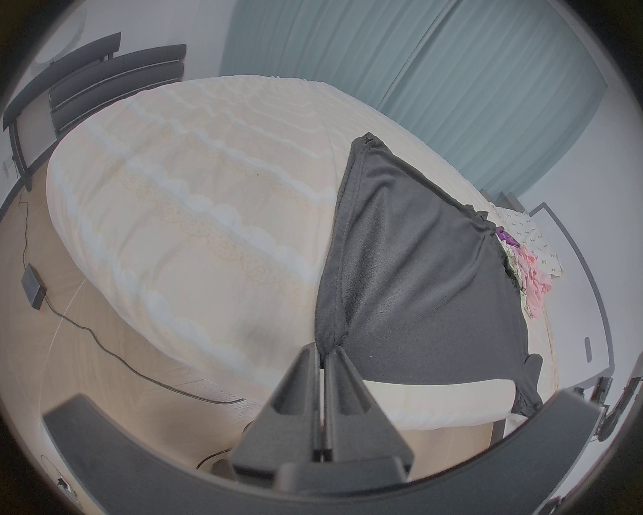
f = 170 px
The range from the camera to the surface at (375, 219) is 0.177 meters.
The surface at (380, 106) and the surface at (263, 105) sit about 1.410 meters from each other.
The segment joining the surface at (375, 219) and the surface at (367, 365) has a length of 0.137 meters.
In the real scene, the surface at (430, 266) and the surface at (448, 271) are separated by 0.041 meters, point to point.
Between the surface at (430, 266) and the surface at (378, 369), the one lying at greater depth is the surface at (430, 266).
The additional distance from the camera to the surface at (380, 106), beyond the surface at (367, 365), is 0.994 meters.
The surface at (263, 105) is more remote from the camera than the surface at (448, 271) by 0.072 meters.
